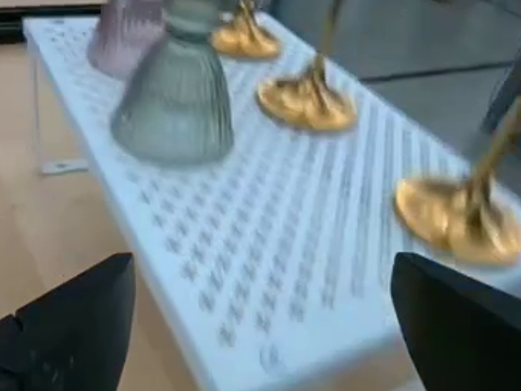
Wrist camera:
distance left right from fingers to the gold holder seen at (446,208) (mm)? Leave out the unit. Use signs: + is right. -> 105
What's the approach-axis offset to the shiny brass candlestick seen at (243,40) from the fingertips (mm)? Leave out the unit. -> 295
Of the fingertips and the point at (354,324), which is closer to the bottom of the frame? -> the point at (354,324)
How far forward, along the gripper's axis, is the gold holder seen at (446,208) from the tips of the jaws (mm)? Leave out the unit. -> 129
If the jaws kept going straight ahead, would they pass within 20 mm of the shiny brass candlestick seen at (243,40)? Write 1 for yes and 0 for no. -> 0
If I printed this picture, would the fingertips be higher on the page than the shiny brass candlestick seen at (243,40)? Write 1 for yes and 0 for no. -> 0
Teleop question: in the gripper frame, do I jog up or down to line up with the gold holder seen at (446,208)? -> down
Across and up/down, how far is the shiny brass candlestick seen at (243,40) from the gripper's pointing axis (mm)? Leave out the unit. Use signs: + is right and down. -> [12, -28]
